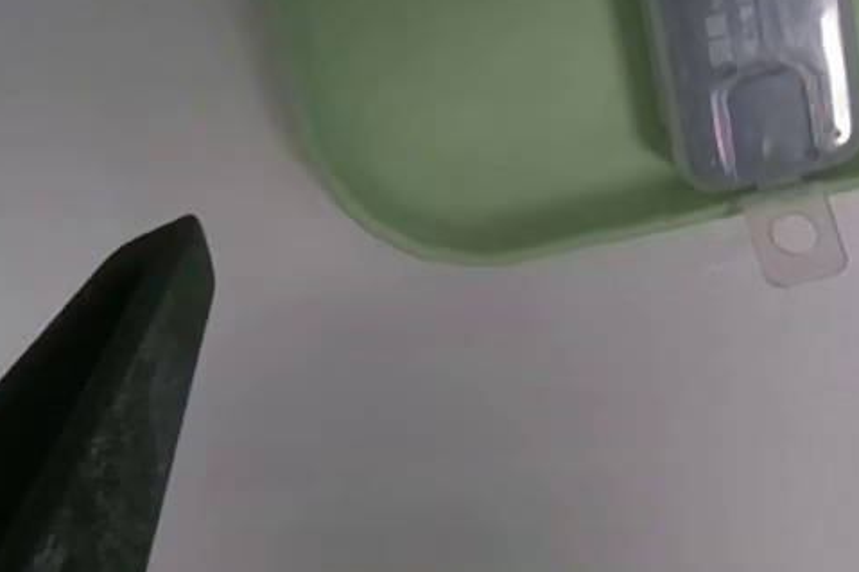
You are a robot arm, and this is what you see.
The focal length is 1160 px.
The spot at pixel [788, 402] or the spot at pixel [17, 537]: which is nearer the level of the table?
The spot at pixel [788, 402]
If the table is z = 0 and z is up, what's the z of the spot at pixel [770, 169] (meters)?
0.016 metres
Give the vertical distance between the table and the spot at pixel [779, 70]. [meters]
0.017 metres
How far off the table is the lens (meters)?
0.221 metres
